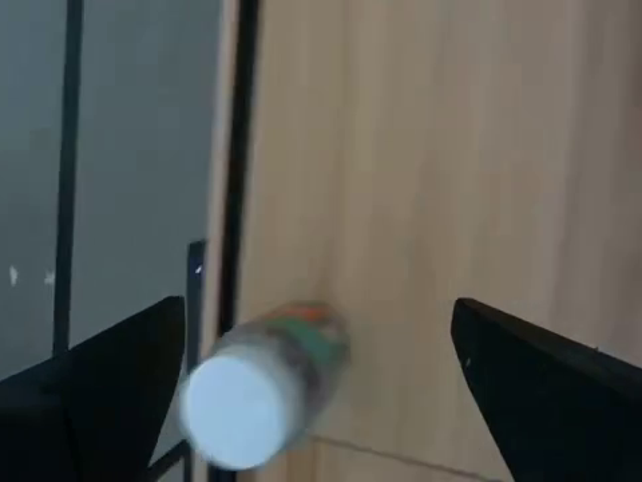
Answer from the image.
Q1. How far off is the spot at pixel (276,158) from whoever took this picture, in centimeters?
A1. 28.6cm

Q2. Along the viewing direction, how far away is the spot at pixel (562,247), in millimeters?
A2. 290mm

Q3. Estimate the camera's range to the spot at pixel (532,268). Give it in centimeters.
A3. 25.3cm

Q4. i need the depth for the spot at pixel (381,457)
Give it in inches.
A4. 11.2in

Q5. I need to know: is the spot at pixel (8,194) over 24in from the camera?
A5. yes

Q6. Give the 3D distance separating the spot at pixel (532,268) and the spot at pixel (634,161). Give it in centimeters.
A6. 10.1cm

